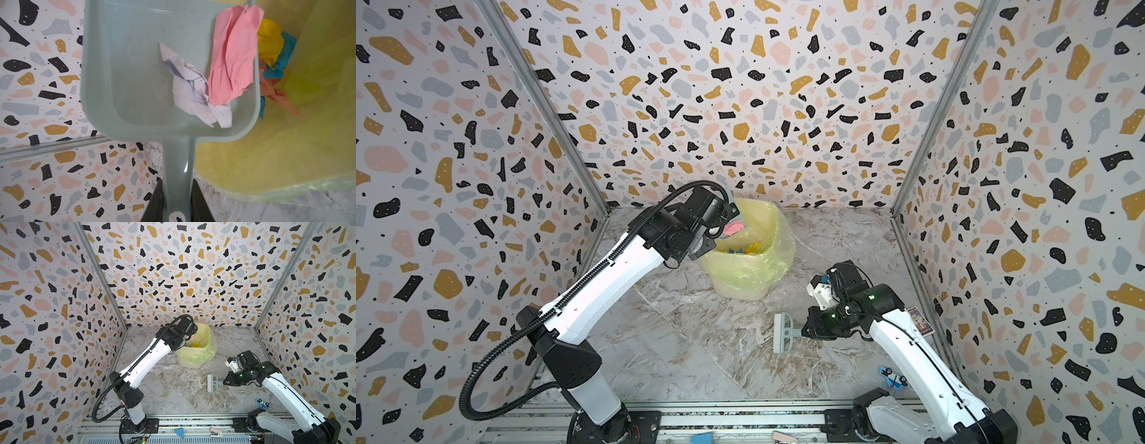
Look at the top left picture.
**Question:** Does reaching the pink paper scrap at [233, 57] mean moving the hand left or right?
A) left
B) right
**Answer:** B

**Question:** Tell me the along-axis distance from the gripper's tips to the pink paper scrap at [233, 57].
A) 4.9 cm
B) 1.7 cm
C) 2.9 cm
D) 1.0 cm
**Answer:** A

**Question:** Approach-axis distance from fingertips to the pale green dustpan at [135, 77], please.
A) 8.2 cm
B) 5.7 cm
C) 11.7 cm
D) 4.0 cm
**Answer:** D

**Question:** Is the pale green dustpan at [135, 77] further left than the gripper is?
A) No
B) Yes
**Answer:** B

